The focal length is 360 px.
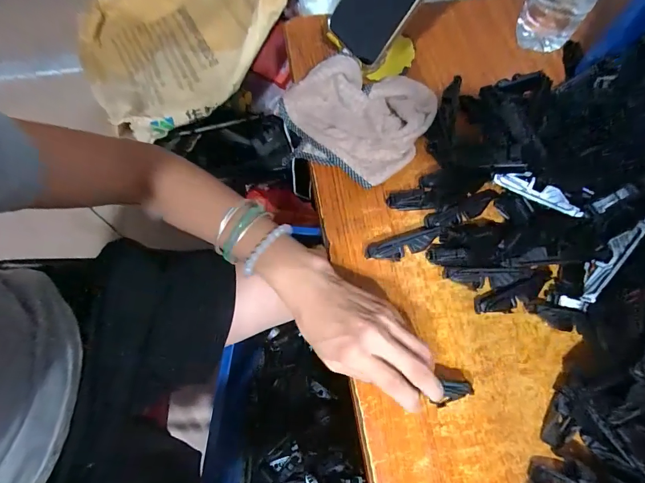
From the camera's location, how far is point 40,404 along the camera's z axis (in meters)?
0.319

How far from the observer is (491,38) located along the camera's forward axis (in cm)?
45.5

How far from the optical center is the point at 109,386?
1.487ft

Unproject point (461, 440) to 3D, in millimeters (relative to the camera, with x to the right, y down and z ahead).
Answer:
(114, 163, 297)

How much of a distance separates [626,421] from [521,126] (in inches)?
10.62

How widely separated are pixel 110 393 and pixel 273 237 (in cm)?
32.6

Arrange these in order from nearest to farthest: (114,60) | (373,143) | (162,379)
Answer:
(373,143), (162,379), (114,60)

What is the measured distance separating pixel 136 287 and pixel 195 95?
42.4cm

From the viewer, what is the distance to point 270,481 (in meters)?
0.715

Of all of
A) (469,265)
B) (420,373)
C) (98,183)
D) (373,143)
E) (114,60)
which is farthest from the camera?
(114,60)

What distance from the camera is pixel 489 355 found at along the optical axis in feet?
1.054

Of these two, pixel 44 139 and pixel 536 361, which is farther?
pixel 536 361

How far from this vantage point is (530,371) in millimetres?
317

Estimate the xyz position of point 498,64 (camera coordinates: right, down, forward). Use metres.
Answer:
(0.232, -0.234, 0.476)

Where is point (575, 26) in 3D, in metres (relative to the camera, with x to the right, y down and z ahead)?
(0.304, -0.259, 0.435)

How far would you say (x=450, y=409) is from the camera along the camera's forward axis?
304mm

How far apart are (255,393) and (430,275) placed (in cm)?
57.7

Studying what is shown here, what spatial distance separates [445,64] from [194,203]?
0.375 m

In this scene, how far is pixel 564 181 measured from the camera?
341mm

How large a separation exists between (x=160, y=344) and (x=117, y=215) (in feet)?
2.011

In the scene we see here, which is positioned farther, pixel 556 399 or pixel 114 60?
pixel 114 60

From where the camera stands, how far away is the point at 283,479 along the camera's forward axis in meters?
0.717

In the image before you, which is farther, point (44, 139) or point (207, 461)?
point (207, 461)
